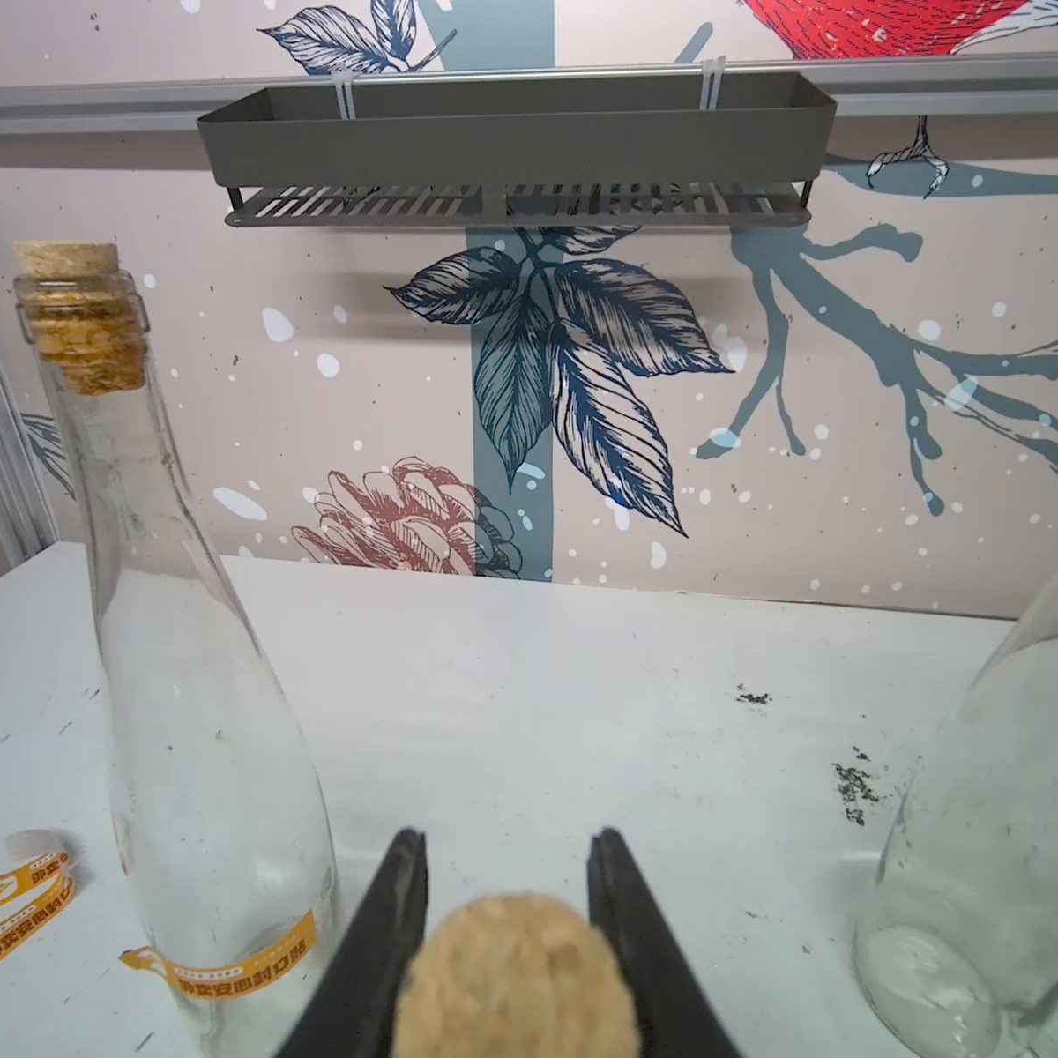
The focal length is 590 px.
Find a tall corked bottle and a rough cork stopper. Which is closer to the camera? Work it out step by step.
Tall corked bottle: at (221, 824), depth ≈ 20.7 cm
Rough cork stopper: at (515, 986), depth ≈ 6.4 cm
Compare the depths: 6.4 < 20.7
Answer: rough cork stopper
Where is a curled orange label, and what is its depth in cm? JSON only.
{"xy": [233, 982], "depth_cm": 22.8}
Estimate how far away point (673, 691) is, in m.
0.491
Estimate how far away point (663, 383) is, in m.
0.574
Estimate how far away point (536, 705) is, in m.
0.479
